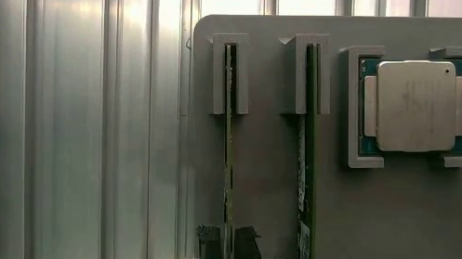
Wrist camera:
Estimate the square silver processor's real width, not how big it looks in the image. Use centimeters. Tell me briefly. Roughly 3.8 cm.
